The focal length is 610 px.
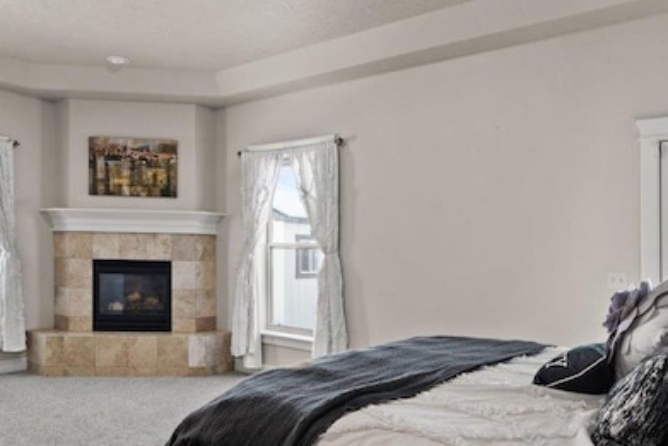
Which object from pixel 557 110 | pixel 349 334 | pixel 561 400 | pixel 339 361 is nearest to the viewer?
pixel 561 400

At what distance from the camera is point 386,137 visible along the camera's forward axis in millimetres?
5095

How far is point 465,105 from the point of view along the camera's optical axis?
186 inches

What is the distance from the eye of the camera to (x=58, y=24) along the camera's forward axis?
4526 mm

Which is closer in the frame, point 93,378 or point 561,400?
point 561,400

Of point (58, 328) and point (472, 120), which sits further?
point (58, 328)

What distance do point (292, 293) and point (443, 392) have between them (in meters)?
4.06

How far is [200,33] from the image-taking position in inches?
189

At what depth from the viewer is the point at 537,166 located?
14.4ft

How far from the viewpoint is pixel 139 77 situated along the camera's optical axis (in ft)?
18.7

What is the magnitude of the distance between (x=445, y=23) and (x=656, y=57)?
1.34 metres

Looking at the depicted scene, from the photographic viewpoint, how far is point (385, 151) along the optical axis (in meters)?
5.11

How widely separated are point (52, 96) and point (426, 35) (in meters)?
3.63

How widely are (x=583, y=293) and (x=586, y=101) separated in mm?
1257

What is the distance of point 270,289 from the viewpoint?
594 cm

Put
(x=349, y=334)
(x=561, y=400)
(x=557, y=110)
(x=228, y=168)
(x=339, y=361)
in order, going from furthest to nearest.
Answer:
(x=228, y=168), (x=349, y=334), (x=557, y=110), (x=339, y=361), (x=561, y=400)

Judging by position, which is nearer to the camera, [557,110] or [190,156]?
[557,110]

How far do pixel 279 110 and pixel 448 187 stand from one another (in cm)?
188

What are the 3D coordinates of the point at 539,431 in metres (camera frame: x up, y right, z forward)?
(-0.51, 0.50, 1.52)

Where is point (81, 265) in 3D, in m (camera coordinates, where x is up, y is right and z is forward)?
(-0.42, -2.48, 5.77)

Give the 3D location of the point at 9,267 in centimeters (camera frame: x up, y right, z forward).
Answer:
(-41, -305, 548)

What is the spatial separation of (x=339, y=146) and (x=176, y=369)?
8.44ft

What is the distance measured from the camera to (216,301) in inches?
241
